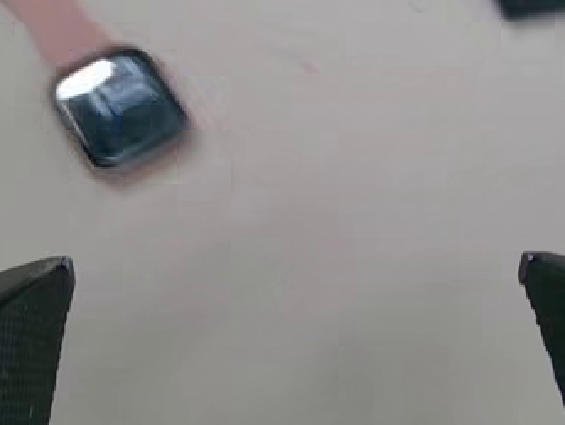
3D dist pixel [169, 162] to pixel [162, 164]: 0.2 centimetres
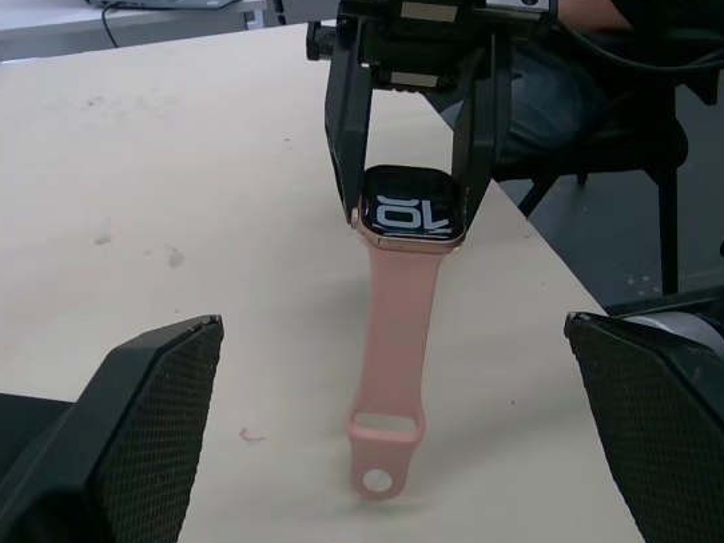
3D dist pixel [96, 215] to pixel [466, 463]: 27.2 centimetres
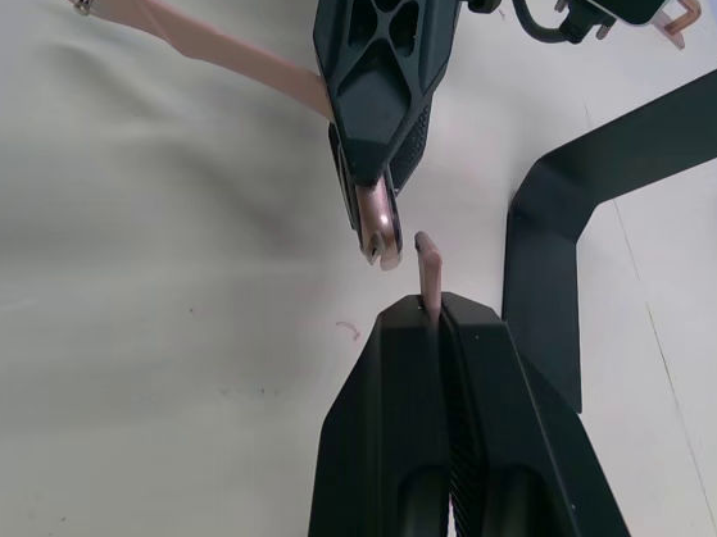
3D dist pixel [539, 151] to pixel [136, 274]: 23.6 centimetres
